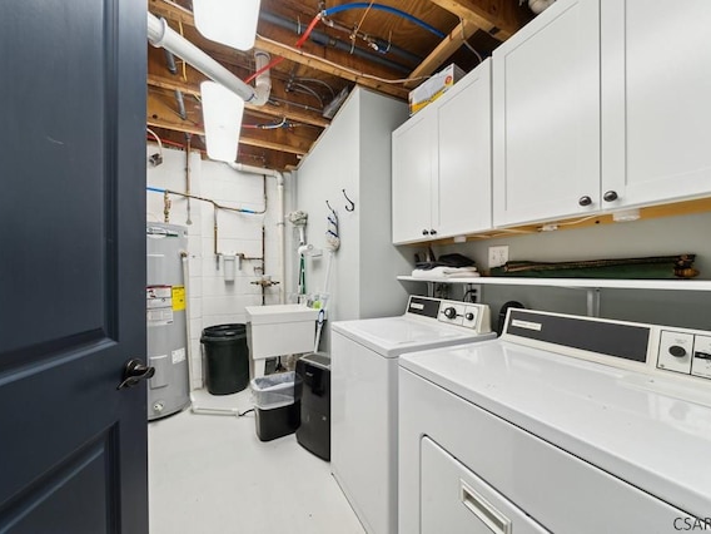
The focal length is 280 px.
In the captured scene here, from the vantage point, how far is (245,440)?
2.09 metres

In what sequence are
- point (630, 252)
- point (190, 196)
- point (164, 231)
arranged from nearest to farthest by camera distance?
point (630, 252) → point (164, 231) → point (190, 196)

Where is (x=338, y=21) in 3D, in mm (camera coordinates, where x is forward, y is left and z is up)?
(1718, 106, 1499)

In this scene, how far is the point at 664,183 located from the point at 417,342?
3.10 feet

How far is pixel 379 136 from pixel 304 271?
5.63ft

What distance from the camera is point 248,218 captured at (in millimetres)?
3416

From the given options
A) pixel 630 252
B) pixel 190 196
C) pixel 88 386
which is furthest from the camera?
pixel 190 196

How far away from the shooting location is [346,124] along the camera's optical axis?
219 centimetres

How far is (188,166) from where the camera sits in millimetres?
3075

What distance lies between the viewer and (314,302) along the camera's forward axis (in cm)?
267

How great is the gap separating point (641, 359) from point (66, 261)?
1.62 m

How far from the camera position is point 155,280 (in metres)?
2.41

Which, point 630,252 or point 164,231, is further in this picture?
point 164,231

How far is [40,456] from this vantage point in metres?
0.57

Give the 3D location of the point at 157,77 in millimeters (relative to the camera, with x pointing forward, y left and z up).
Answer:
(1922, 1367, 1304)

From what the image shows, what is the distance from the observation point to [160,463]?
72.5 inches

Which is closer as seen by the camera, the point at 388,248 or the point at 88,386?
the point at 88,386

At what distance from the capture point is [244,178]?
11.2 ft

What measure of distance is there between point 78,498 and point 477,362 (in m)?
1.18

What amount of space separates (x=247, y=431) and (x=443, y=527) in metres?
1.82

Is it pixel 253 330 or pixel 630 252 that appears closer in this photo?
pixel 630 252

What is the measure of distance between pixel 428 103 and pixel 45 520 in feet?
7.22

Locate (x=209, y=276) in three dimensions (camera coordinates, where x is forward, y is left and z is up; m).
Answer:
(3.21, 1.68, -0.11)
